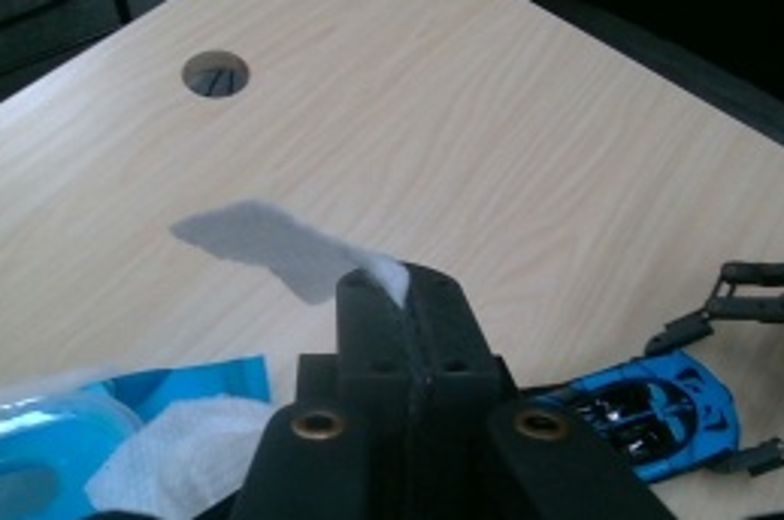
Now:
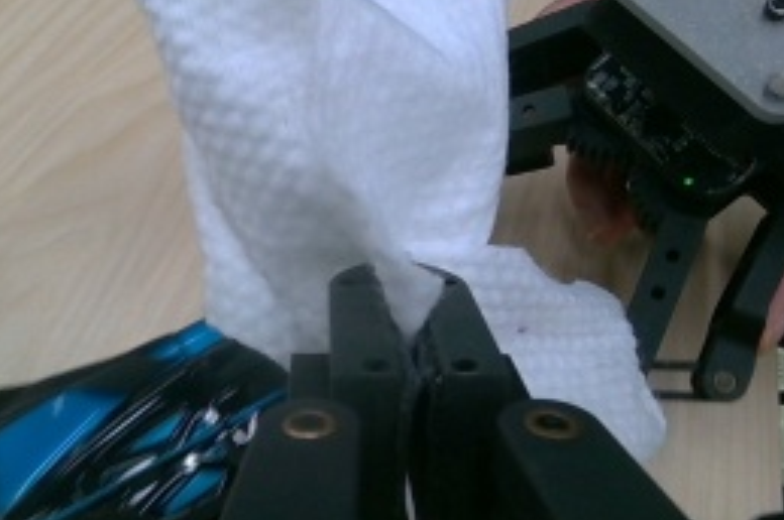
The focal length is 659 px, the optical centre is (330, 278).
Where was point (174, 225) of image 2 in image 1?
[563, 316]
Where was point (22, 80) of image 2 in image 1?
[487, 220]
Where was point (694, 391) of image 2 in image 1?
out of view
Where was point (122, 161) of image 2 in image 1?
[538, 275]
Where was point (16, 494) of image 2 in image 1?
hidden
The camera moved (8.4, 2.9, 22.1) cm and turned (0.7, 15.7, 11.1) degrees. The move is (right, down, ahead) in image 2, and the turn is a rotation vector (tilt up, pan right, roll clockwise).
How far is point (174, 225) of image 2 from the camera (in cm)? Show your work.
Match in image 1: (563, 316)
Lens distortion: small
Corrected for the turn = (563, 316) rotated by (-0.7, -15.7, -11.1) degrees = (378, 296)
Shift in x = 378 - 174 = 204 px
Pixels from centre = 378 - 330 = 48 px
Depth = (focal length * move right - pixels from centre * move ahead) / shift = (659 * 8.4 - 48 * 22.1) / 204 = (5535.6 - 1060.8) / 204 = 4474.8 / 204 = 21.9 cm
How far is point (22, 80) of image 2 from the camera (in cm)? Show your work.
Match in image 1: (487, 220)
Lens distortion: small
Corrected for the turn = (487, 220) rotated by (-0.7, -15.7, -11.1) degrees = (292, 218)
Shift in x = 292 - 22 = 270 px
Pixels from centre = 292 - 330 = -38 px
Depth = (focal length * move right - pixels from centre * move ahead) / shift = (659 * 8.4 - (-38) * 22.1) / 270 = (5535.6 - (-839.8)) / 270 = 6375.4 / 270 = 23.6 cm
